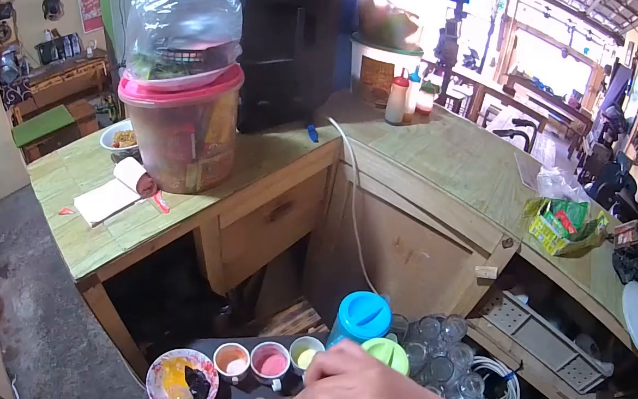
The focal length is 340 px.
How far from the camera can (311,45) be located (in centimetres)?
83.5

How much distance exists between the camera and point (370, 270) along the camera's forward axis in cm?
114.3

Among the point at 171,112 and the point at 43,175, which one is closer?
the point at 171,112

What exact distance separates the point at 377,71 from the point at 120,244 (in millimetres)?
916

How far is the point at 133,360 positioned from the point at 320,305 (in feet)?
2.525

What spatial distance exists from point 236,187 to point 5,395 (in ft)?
5.297

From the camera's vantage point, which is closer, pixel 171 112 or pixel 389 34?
pixel 171 112

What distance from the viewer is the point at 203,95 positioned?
54.9 cm

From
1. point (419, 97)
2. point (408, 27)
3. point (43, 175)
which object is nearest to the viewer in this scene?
point (43, 175)

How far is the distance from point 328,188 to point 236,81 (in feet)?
1.742

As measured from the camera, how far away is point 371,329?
0.622 metres

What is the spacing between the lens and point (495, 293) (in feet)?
2.947

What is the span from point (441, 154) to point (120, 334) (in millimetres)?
997

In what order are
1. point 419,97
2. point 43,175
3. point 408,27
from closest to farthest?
point 43,175
point 408,27
point 419,97

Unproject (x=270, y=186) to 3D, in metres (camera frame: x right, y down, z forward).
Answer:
(-0.117, -0.031, 0.800)

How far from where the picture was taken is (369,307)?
64.8 cm

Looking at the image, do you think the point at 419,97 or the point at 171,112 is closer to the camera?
the point at 171,112

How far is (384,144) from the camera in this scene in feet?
3.163

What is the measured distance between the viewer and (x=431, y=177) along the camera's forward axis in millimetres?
868

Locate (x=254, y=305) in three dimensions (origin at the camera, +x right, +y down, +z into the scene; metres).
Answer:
(-0.209, 0.354, 1.070)

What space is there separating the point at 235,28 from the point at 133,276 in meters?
0.529

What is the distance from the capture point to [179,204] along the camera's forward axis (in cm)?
65.7

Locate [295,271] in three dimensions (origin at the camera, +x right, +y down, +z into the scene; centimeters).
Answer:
(-9.2, 29.0, 133.2)
